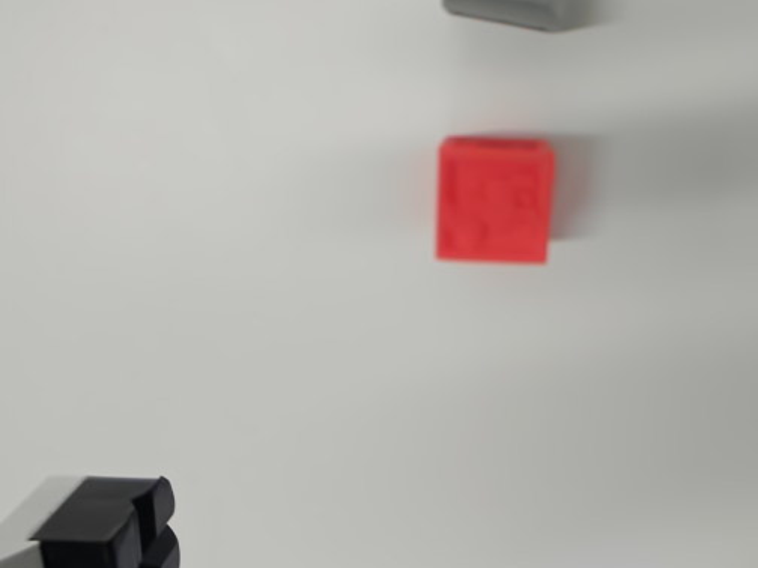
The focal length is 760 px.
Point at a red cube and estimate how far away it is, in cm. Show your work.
Position in the image: (497, 182)
Edge pixels: (439, 197), (550, 202)
Apparent span = √((550 - 439)² + (202 - 197)²) = 111 px
Real span ≈ 5.2 cm
Depth = focal length × real span / apparent span = 760 × 5.2 / 111 = 35.6 cm
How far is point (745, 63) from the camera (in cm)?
38.9
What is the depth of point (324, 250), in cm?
41.8
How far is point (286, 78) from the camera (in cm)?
39.2
